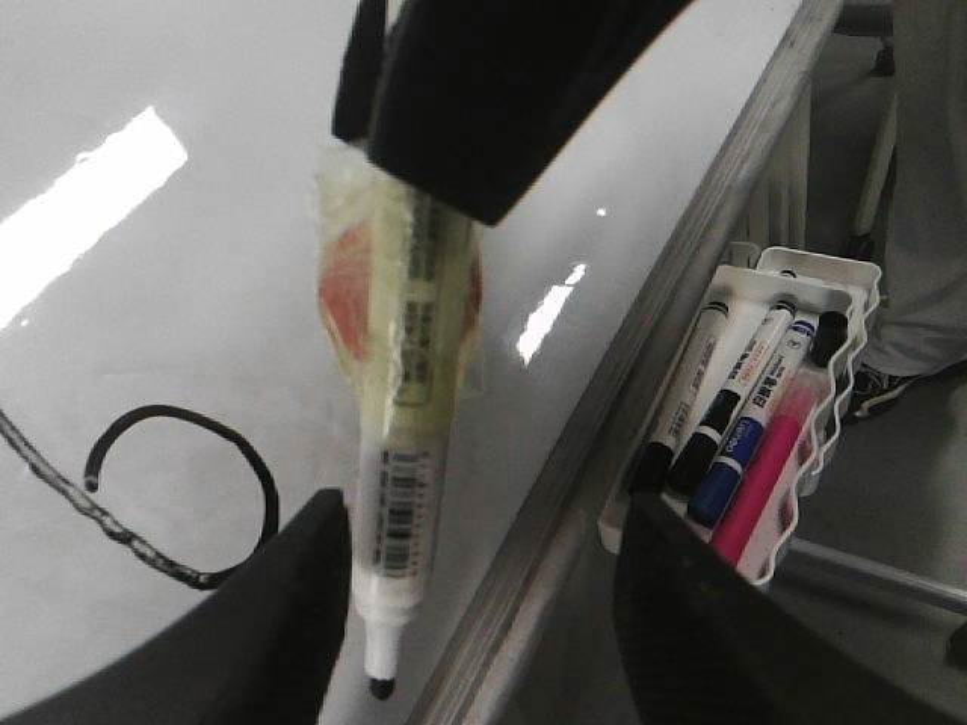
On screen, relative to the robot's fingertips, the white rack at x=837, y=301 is higher.
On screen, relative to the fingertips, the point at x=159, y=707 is lower.
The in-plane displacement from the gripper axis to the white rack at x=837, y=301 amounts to 8.5 inches right and 2.6 inches down.
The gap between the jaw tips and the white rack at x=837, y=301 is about 15.6 inches.
